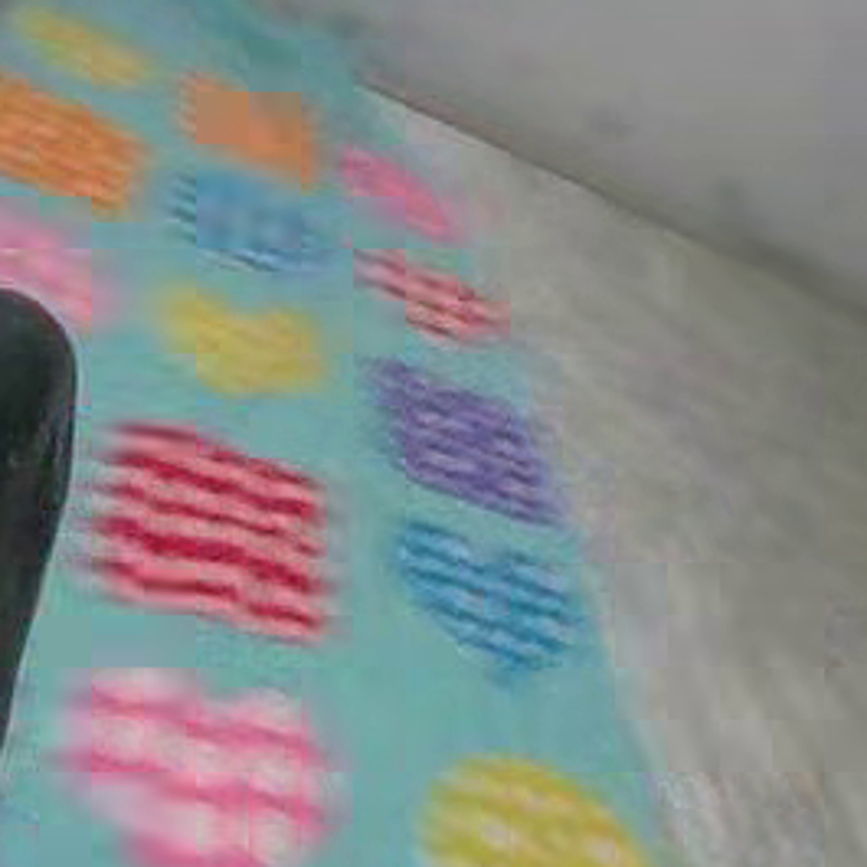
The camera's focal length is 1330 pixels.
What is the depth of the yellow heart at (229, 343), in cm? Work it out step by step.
Physical size: about 11.0 cm
Edges: (164, 328), (323, 366)
Size in pixels = sqrt((323 - 164)^2 + (366 - 328)^2) = 163 px
Distance = focal length * physical size / size in pixels = 1330 * 11.0 / 163 = 89.8 cm
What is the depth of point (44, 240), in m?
0.83
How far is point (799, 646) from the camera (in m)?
0.90
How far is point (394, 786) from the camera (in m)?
0.62
